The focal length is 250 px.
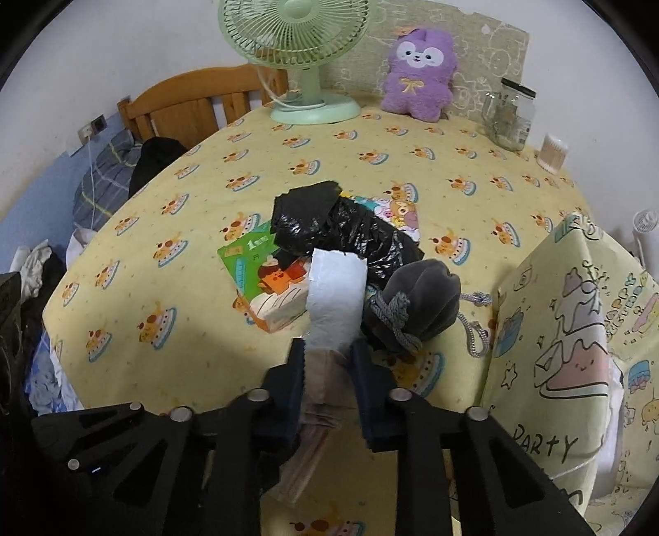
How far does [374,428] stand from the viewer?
0.068 metres

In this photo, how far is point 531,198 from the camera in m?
0.249

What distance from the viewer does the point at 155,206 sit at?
0.258 meters

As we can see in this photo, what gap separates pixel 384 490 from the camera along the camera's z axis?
0.103 metres

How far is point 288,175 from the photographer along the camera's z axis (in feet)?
0.883

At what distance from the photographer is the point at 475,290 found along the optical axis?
0.572ft

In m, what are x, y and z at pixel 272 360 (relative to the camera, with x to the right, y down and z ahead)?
(-0.034, 0.049, 0.151)

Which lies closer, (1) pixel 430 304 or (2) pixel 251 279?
(1) pixel 430 304

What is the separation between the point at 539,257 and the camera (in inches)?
4.23

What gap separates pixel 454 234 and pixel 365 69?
19.58 inches

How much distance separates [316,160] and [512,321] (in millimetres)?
272

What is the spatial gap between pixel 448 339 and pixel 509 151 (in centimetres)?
42.8

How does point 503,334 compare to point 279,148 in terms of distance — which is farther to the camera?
point 279,148

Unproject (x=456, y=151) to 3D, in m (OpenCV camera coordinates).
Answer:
(0.195, -0.198, 0.312)

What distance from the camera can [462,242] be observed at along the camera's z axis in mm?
203

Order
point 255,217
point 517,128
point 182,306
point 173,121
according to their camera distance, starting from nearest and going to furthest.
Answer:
point 182,306 → point 255,217 → point 517,128 → point 173,121

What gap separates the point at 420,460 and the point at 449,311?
9.4 cm

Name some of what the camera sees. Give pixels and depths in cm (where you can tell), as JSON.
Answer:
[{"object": "plastic bag roll", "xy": [342, 231], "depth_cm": 15.0}, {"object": "gift bag", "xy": [569, 351]}, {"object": "tissue pack", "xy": [264, 280], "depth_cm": 15.9}, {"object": "glass jar", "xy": [511, 116]}, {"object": "plush toy", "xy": [420, 74], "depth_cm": 32.1}, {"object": "table", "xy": [165, 322], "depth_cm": 16.7}]
